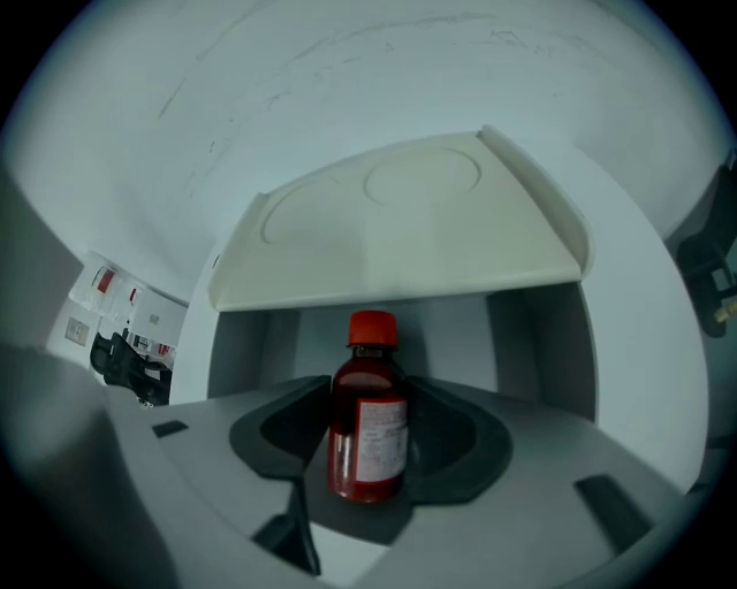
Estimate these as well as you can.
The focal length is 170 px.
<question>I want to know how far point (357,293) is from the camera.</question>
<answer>0.074 metres.</answer>
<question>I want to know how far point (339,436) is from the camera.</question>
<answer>0.076 metres.</answer>
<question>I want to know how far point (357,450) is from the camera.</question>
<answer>0.066 metres.</answer>
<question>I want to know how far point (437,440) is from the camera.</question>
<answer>0.059 metres.</answer>
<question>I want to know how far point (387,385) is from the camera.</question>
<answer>0.083 metres.</answer>
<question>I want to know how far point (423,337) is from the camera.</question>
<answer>0.114 metres.</answer>
